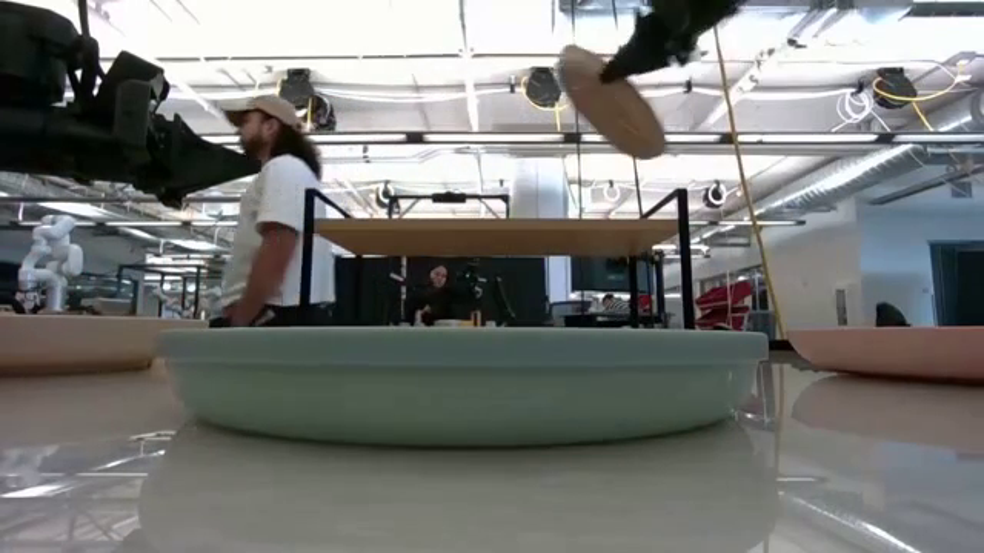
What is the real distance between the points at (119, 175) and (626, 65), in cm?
49.0
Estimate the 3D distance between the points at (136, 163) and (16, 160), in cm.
10.7
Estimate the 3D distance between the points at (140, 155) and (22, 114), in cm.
12.0
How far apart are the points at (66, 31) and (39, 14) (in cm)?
2.1
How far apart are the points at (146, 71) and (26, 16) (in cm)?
8.6
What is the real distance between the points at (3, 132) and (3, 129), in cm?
0.2
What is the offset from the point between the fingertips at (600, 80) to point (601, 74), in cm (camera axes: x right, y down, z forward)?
0.0, -0.4, -0.7
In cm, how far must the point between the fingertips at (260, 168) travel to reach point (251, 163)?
1.1
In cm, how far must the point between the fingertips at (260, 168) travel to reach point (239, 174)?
2.3
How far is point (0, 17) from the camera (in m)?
0.393
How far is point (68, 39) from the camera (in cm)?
42.8
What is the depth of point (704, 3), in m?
0.482
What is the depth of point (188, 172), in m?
0.437
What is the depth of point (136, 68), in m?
0.429
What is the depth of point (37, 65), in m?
0.403
